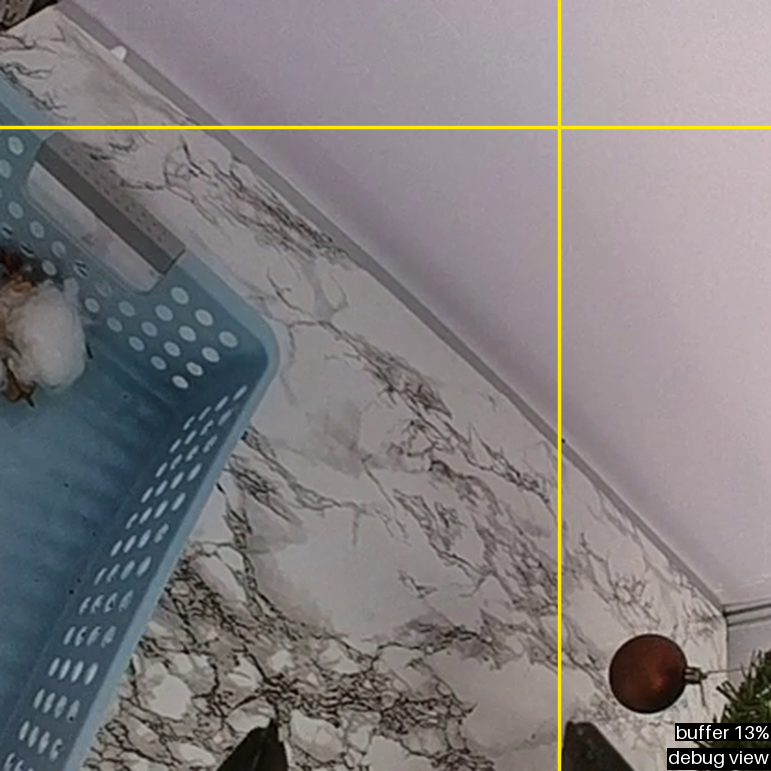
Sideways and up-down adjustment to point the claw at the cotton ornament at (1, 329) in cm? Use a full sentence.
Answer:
Lining up the fingers on the cotton ornament at (1, 329) means moving them 18.6 centimetres to the left and 3.1 centimetres up.
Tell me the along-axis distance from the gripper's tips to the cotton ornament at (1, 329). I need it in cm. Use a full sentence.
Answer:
The forward distance from the fingertips along the gripper's pointing direction to the cotton ornament at (1, 329) is 16.7 centimetres.
